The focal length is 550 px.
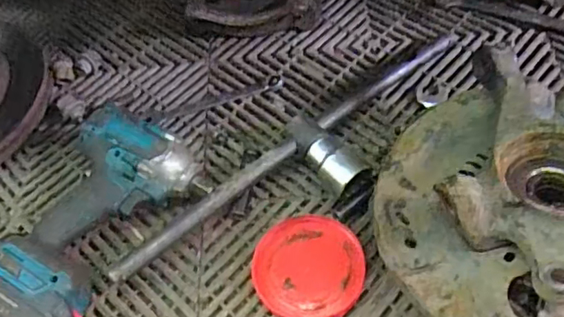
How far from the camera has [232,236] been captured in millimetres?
546

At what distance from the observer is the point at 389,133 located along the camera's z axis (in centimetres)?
58.6

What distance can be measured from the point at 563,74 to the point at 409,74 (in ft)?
0.545

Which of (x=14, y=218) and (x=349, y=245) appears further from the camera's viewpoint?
(x=14, y=218)

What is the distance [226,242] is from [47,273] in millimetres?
163

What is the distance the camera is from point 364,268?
50.5cm

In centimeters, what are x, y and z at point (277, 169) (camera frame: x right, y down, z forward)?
(-0.5, 1.2, 58.5)

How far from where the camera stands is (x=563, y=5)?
640 millimetres

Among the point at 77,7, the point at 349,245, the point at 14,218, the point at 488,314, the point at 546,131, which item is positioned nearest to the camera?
the point at 488,314

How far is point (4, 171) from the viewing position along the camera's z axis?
1.998 ft

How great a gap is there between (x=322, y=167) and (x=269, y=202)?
2.68 inches

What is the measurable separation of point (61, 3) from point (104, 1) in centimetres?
5.8

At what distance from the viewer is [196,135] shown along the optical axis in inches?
23.98

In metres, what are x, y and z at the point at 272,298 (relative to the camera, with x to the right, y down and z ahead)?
(-0.009, 0.126, 0.500)

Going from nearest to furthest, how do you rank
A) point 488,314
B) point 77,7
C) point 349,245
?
point 488,314 < point 349,245 < point 77,7

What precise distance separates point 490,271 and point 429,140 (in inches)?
5.29

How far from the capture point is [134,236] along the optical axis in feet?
1.798

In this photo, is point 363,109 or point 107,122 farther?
point 363,109

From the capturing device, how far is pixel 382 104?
0.608 meters

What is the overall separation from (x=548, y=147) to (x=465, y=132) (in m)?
0.074

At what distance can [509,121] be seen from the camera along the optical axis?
45.7cm

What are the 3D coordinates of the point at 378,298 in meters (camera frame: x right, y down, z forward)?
(0.087, 0.125, 0.496)

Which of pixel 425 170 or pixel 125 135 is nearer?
pixel 425 170
